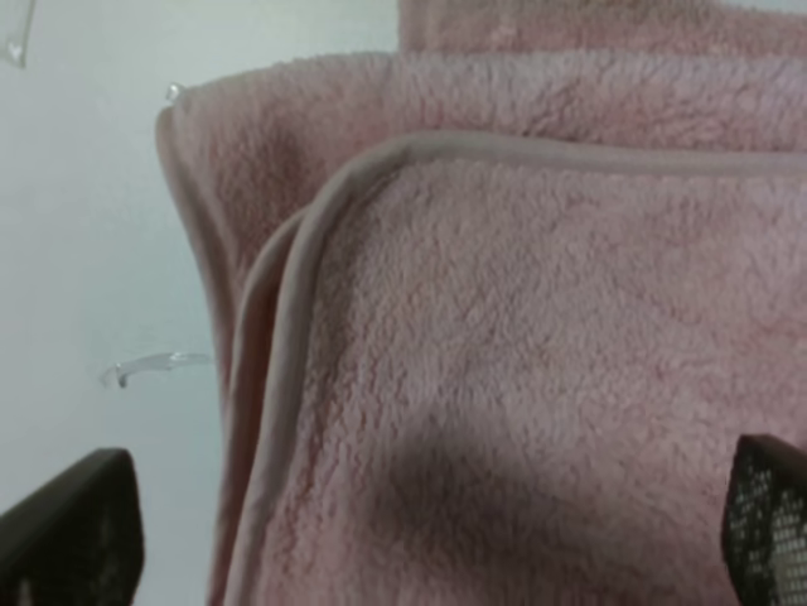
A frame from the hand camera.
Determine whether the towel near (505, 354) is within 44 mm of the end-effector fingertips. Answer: no
